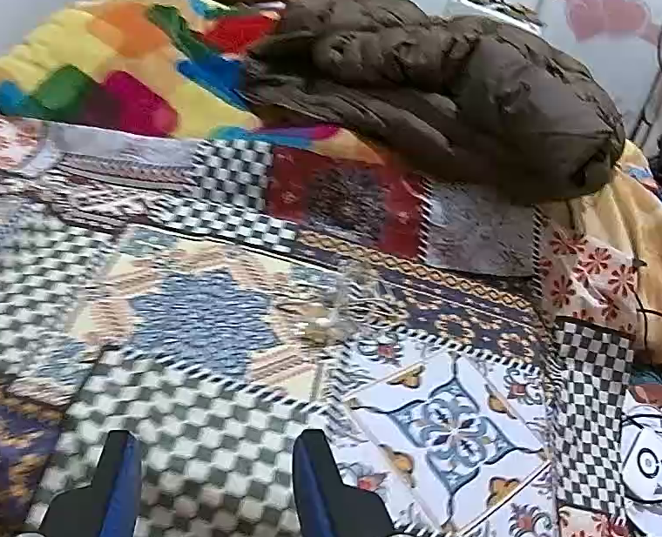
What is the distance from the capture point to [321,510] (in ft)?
0.300

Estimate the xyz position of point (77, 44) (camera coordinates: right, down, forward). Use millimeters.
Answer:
(-391, -375, 745)

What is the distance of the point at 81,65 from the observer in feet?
2.403

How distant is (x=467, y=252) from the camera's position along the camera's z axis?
0.660 m

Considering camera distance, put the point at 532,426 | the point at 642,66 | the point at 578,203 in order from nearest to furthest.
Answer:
1. the point at 532,426
2. the point at 578,203
3. the point at 642,66

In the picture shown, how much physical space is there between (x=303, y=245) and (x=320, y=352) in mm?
150

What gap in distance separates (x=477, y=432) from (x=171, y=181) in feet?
1.605

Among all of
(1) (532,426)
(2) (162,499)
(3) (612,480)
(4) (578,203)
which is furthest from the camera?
(4) (578,203)

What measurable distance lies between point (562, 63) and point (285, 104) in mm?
520

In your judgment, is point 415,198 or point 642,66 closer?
point 415,198

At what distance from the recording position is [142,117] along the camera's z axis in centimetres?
72.8

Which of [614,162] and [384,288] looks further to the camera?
[614,162]

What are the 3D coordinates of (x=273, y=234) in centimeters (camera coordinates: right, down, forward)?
(-6.1, -3.7, 57.6)

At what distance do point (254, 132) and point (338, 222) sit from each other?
0.163 metres

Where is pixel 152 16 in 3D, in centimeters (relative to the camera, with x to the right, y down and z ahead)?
(-29.1, -45.1, 83.3)

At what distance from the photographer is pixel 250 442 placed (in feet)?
1.226

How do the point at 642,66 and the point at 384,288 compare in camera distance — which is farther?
the point at 642,66

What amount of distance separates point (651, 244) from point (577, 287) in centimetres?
24.8

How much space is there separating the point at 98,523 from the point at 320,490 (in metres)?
0.042

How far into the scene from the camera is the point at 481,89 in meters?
0.591

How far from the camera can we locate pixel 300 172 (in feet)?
2.200

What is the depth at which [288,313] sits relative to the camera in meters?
0.489

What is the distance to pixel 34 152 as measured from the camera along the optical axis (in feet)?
2.280
